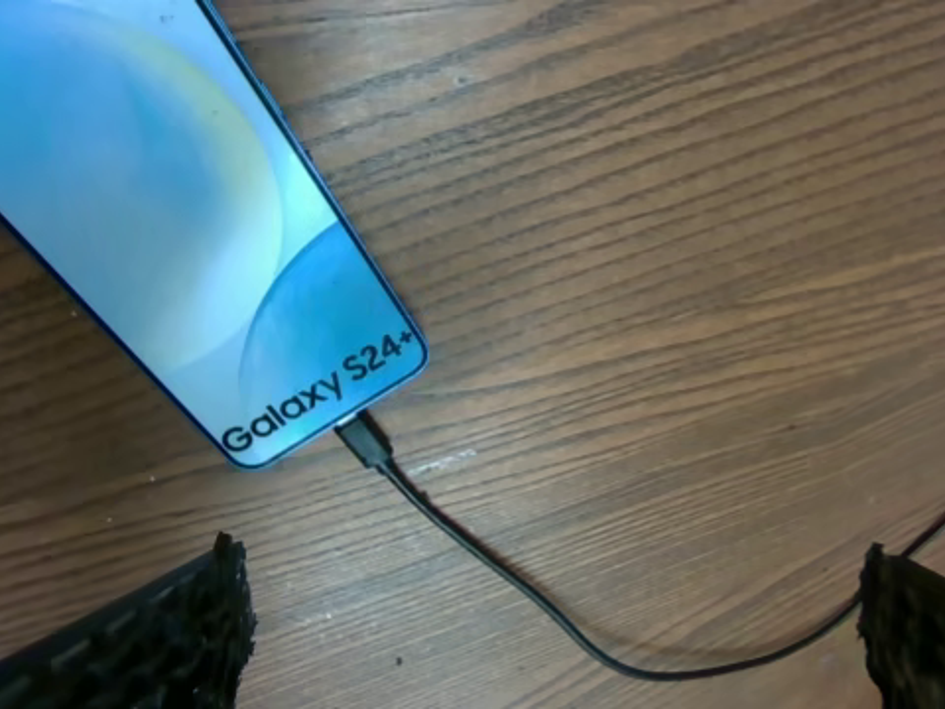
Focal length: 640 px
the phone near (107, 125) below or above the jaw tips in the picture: above
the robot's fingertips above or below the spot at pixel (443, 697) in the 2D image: above
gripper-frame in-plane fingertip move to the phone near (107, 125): left: 116 mm, up: 54 mm
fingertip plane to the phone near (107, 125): 102 mm
